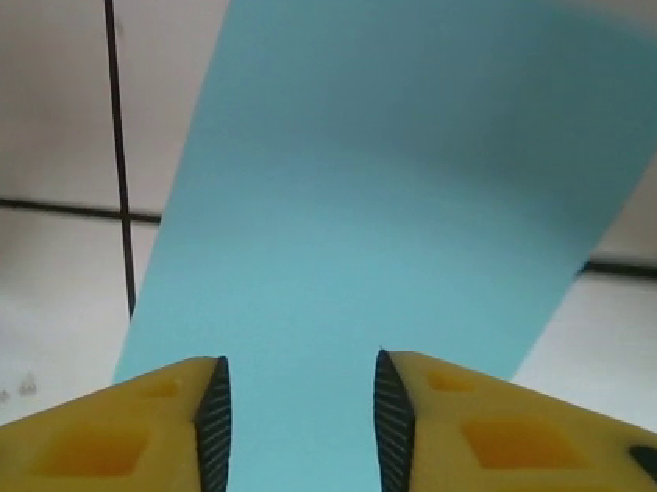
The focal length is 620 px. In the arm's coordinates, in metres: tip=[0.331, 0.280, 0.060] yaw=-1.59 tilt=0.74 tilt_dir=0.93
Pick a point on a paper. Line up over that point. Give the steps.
Paper: at (423, 131)
Where the gripper would land: (434, 306)
Offset right in the image ≈ -0.002 m
Offset up in the image ≈ 0.037 m
Image right, in the arm's axes = (cos(yaw), sin(yaw)) = (cos(-1.59), sin(-1.59)) = (-0.019, -1.000)
Image up, in the arm's axes = (-sin(yaw), cos(yaw)) = (1.000, -0.019)
Move = offset right × image right + offset up × image up = -0.002 × (-0.019, -1.000) + 0.037 × (1.000, -0.019) = (0.037, 0.001) m
Goal = tip + move = (0.331, 0.280) + (0.037, 0.001) = (0.368, 0.281) m
Distance to move = √(0.037² + 0.001²) = 0.037 m
Already lined up (within 0.02 m)? 0.037 ≥ 0.02, so no
